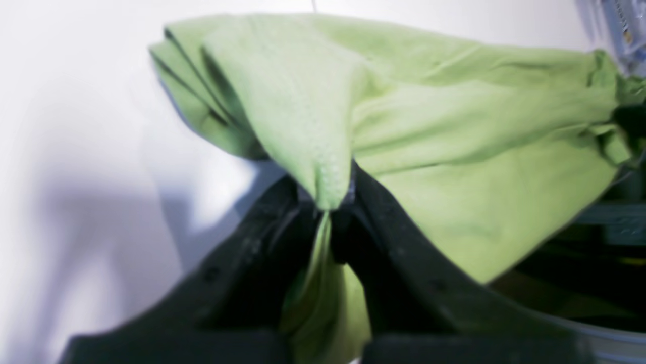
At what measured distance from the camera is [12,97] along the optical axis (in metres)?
0.079
